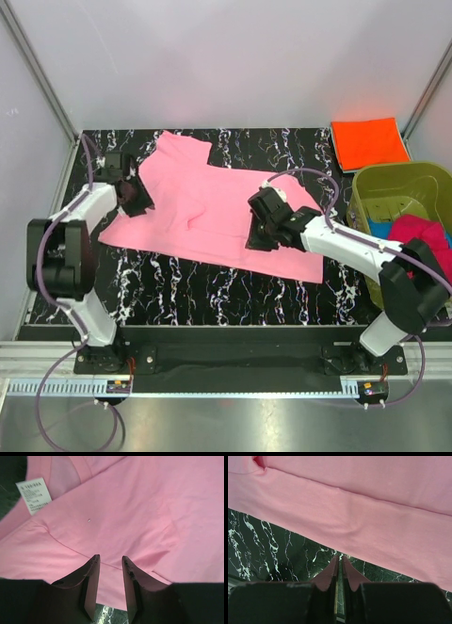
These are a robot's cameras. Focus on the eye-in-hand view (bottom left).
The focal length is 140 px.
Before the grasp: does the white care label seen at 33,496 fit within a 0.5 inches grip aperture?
no

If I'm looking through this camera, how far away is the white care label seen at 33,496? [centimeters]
I'd estimate 16.6 centimeters.

